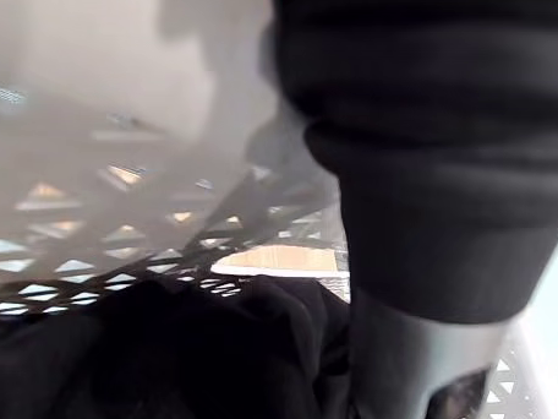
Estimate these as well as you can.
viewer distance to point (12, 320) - 92mm
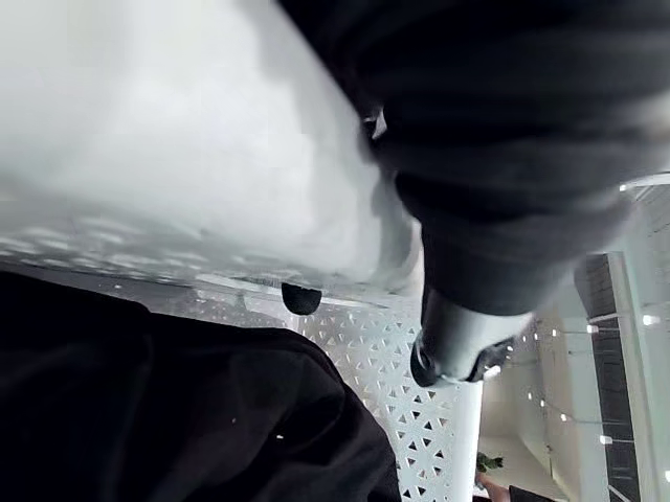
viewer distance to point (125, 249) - 57mm
